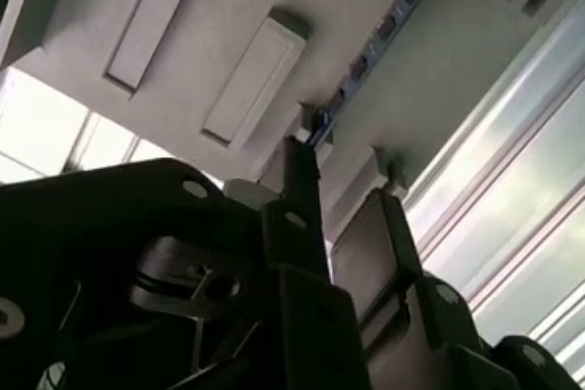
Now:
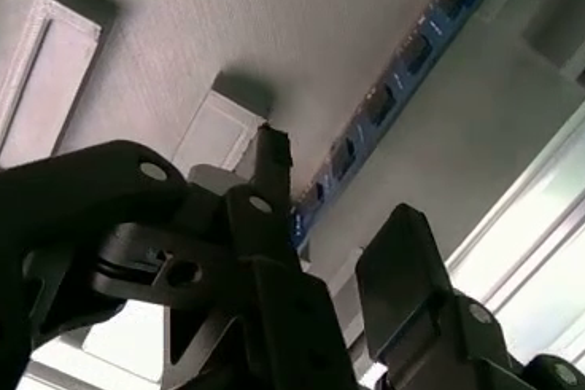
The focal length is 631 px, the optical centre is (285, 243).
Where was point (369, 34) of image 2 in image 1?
out of view
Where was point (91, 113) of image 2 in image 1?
[177, 36]
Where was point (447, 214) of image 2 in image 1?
[435, 119]
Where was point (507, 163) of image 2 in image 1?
[480, 79]
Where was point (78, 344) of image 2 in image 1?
hidden
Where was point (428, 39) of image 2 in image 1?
out of view
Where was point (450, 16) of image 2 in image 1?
out of view
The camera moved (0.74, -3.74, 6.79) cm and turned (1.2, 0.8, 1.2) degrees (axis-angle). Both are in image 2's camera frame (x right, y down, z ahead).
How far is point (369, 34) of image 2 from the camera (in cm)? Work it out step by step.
Same point in image 1: out of view, so can't triangulate
Estimated depth ≈ 16.4 cm
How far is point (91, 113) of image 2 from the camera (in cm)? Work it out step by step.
Same point in image 1: (177, 36)
Lens distortion: small
With the camera's turn undone = (177, 36) rotated by (-1.2, -0.8, -1.2) degrees = (164, 52)
Parallax in x = 164 − 91 = 73 px
Pixels from centre = 164 − 285 = -121 px
Depth = (focal length × move right − pixels from centre × move ahead) / parallax = (631 × 0.74 − (-121) × 6.79) / 73 = (466.94 − (-821.59)) / 73 = 1288.53 / 73 = 17.7 cm
